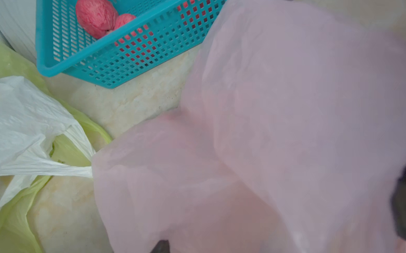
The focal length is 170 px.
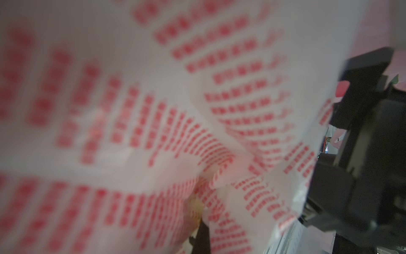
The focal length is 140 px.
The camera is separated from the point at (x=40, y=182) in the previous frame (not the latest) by three hundred nineteen millimetres.
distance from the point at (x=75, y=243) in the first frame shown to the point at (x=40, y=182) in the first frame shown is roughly one hundred thirty-one millimetres
